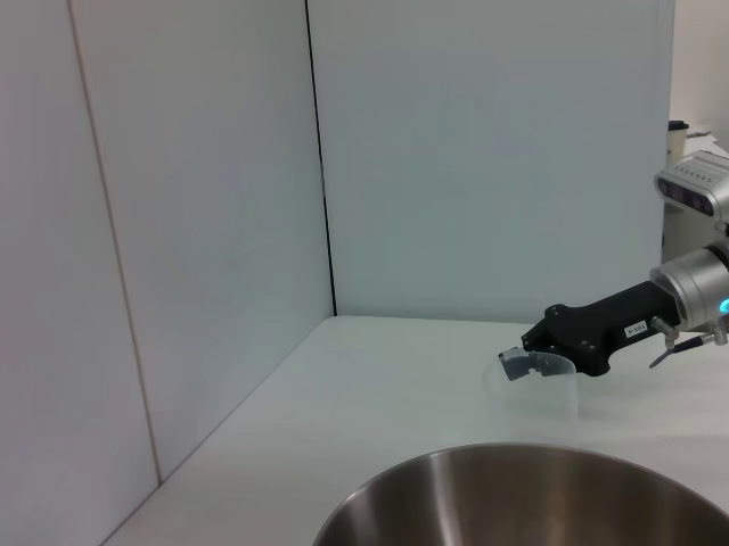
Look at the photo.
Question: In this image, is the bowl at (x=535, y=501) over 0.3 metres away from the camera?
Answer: yes

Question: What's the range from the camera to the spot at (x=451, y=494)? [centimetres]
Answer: About 41.1 centimetres from the camera.

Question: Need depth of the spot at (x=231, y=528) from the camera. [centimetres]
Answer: I'd estimate 51.4 centimetres.

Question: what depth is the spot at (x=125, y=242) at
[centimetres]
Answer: Approximately 50.6 centimetres.

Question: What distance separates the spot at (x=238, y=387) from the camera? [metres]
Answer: The depth is 0.687 metres.

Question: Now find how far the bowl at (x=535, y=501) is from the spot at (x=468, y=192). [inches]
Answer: My estimate is 18.0 inches.

